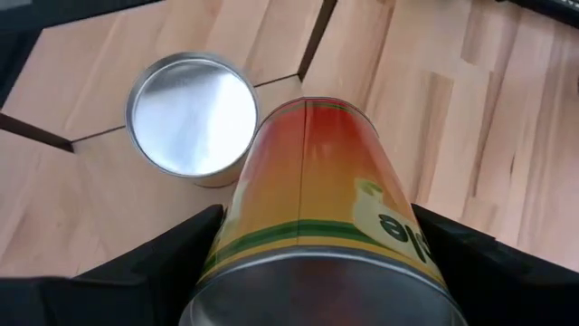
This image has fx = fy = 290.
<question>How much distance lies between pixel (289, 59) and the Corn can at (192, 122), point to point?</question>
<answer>19.7 centimeters.</answer>
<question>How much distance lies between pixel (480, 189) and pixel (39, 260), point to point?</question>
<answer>44.5 centimeters.</answer>
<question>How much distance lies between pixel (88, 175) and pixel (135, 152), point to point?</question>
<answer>3.9 centimeters.</answer>
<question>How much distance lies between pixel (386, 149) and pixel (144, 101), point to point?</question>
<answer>24.8 centimeters.</answer>
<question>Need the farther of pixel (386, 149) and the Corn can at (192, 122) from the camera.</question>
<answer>Pixel (386, 149).</answer>
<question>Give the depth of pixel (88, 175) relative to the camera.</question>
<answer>23.0 centimeters.</answer>
